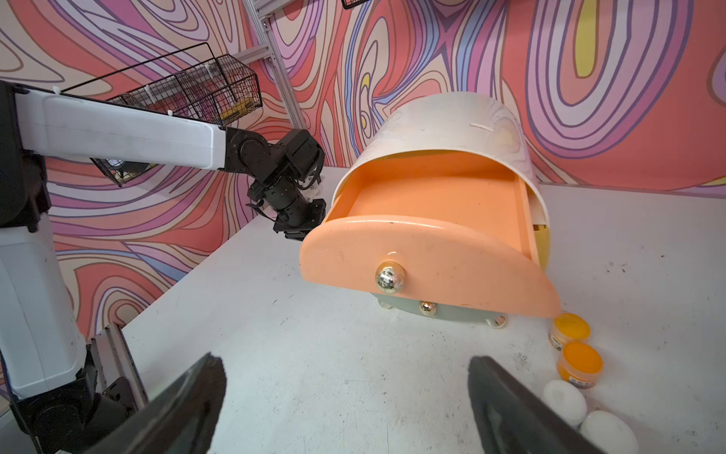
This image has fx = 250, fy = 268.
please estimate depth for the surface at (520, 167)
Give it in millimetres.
approximately 217 millimetres

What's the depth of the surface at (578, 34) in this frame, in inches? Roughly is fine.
approximately 16 inches

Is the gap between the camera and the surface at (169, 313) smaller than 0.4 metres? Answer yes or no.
no

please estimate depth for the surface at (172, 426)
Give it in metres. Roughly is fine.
approximately 0.06 metres

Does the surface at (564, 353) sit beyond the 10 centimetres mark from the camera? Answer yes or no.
yes

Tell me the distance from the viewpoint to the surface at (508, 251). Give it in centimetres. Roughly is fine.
approximately 16 centimetres

